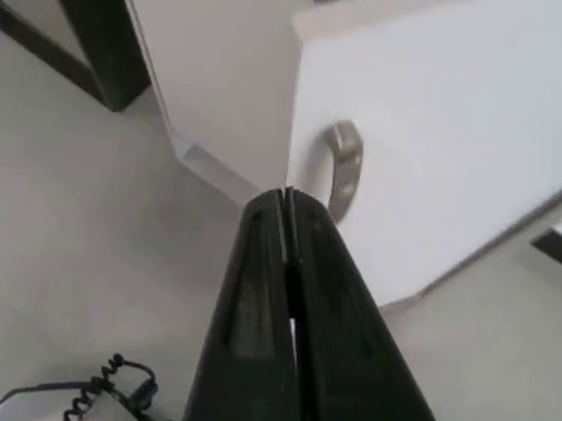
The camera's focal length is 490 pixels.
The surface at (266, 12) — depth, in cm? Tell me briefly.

Approximately 51.4 centimetres.

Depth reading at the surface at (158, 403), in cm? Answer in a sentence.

Its depth is about 94.3 centimetres.

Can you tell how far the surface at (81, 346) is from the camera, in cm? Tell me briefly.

98.0 centimetres from the camera.

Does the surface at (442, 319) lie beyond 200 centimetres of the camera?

no

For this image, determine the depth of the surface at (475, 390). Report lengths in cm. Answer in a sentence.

Its depth is about 96.9 centimetres.

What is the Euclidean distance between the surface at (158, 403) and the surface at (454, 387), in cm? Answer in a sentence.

They're about 58.4 centimetres apart.

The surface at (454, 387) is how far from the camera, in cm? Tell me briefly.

Around 97.1 centimetres.

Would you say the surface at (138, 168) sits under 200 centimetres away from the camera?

yes

